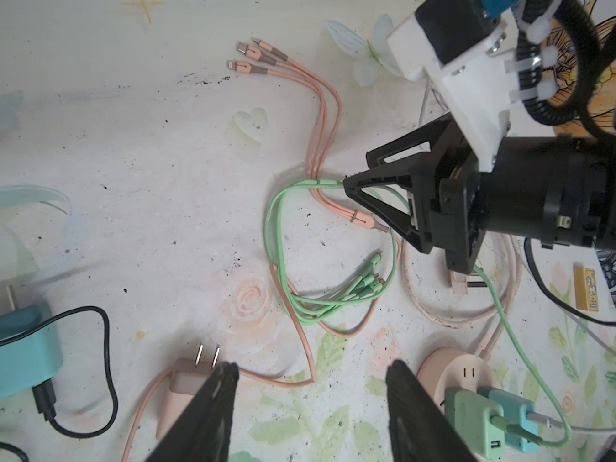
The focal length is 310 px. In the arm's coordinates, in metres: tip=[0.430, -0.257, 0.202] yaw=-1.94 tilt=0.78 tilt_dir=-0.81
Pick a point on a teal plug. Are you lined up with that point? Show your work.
Teal plug: at (5, 370)
Going straight down, the gripper lands at: (222, 318)
Offset right in the image: about -0.130 m
Offset up in the image: about -0.020 m
Image right, in the arm's axes = (cos(yaw), sin(yaw)) = (cos(-1.94), sin(-1.94)) = (-0.361, -0.933)
Image up, in the arm's axes = (-sin(yaw), cos(yaw)) = (0.933, -0.361)
Move = offset right * image right + offset up * image up = -0.130 * (-0.361, -0.933) + (-0.020) * (0.933, -0.361) = (0.028, 0.129) m
New position = tip + move = (0.430, -0.257) + (0.028, 0.129) = (0.458, -0.128) m
Distance to move = sqrt(0.028^2 + 0.129^2) = 0.132 m
Lined up (within 0.02 m)? 0.132 >= 0.02, so no
